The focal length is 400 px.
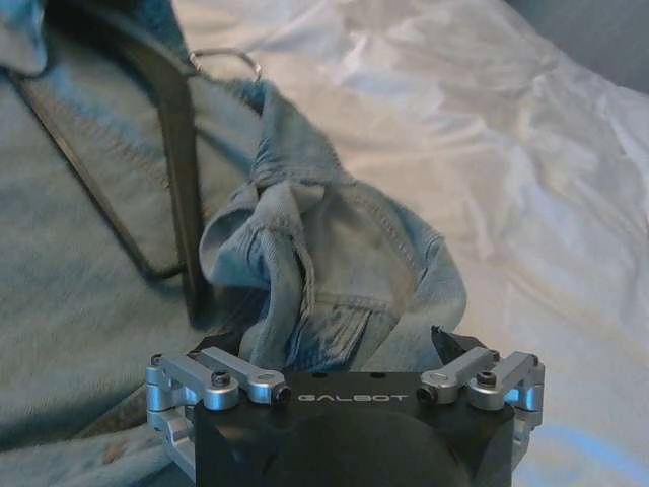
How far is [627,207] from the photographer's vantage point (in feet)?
1.947

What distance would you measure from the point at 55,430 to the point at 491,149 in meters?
0.541

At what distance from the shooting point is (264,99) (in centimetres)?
38.8

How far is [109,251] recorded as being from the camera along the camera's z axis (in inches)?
10.20

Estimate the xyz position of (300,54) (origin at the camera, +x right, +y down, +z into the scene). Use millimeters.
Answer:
(-25, -260, 534)

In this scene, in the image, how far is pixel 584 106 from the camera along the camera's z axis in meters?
0.948

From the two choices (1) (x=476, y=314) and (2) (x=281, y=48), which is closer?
(1) (x=476, y=314)

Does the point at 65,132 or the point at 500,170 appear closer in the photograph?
the point at 65,132

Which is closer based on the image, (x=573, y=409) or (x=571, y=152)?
(x=573, y=409)

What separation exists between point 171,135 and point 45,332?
0.181 m

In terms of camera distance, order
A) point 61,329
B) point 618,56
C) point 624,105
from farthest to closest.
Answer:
point 618,56
point 624,105
point 61,329

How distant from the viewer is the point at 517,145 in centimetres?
55.1

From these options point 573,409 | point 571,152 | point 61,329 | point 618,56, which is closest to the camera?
point 61,329

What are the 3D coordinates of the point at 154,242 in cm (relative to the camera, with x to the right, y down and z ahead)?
(-11.5, -0.2, 27.6)

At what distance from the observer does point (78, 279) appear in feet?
0.793

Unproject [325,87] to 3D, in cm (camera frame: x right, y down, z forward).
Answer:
(0.7, -20.6, 51.4)

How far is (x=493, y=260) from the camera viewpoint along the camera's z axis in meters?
0.421

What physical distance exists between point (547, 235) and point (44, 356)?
0.501 meters

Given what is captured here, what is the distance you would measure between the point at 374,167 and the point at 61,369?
1.125 ft

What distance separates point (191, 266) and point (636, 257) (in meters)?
0.544

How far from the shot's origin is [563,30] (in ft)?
8.800

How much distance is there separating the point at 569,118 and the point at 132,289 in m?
0.892

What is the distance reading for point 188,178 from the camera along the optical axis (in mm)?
314
